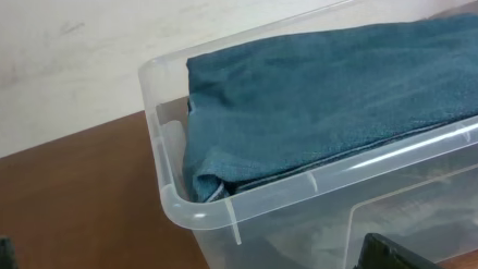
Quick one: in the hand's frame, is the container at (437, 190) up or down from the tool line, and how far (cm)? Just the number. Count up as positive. -5.0
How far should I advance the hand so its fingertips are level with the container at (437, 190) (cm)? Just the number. 9.8
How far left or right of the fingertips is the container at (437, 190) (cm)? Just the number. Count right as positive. 14.5
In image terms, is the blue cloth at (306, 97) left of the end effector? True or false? False.
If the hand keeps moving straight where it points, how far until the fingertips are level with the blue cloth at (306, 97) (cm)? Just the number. 22.1
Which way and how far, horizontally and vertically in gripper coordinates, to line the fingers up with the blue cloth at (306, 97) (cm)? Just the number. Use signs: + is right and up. 10.2, -3.9
